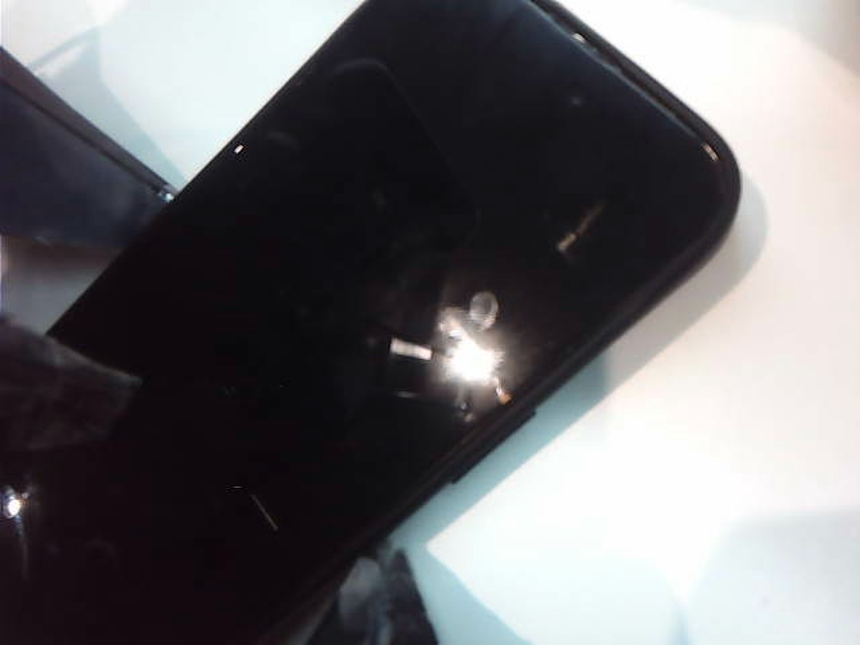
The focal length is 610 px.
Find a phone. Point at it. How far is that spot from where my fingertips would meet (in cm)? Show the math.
Where the fingertips would meet: pixel (380, 558), depth ~ 9.6 cm
Phone: pixel (470, 191), depth ~ 9.9 cm
Ahead = object depth - fingertip depth = 9.9 - 9.6 = 0.3 cm
Right of the fingertips ~ 1.4 cm
Down from the fingertips ~ -5.8 cm
Straight-line distance = sqrt(ahead**2 + right**2 + down**2) = sqrt(0.3**2 + 1.4**2 + (-5.8)**2) = 6.0 cm
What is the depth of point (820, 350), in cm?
8.7
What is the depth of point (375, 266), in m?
0.102
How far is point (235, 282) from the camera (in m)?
0.111
